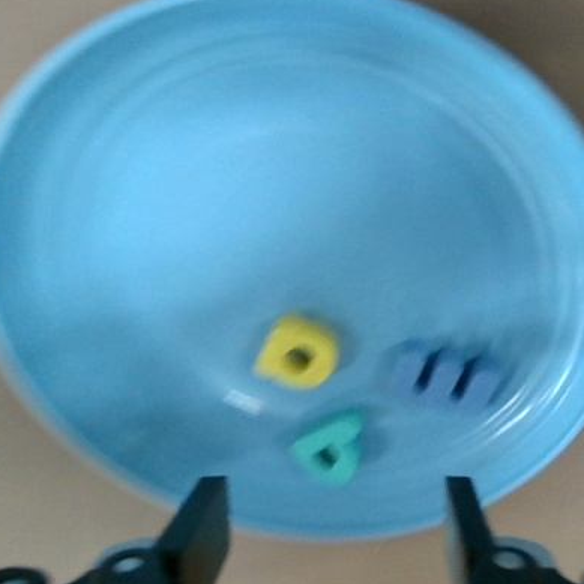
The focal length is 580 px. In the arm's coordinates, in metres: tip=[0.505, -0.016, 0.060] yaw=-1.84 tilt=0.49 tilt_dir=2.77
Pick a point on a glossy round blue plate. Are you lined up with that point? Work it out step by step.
Glossy round blue plate: pixel (114, 218)
Going straight down, the gripper lands at: (350, 377)
Offset right in the picture ~ -0.072 m
Offset up in the picture ~ 0.061 m
Picture right, in the arm's axes = (cos(yaw), sin(yaw)) = (cos(-1.84), sin(-1.84)) = (-0.266, -0.964)
Picture up, in the arm's axes = (-sin(yaw), cos(yaw)) = (0.964, -0.266)
Move = offset right * picture right + offset up * picture up = -0.072 * (-0.266, -0.964) + 0.061 * (0.964, -0.266) = (0.078, 0.053) m
New position = tip + move = (0.505, -0.016) + (0.078, 0.053) = (0.583, 0.037) m
Length of the move = sqrt(0.078**2 + 0.053**2) = 0.094 m
Lined up (within 0.02 m)? 0.094 >= 0.02, so no
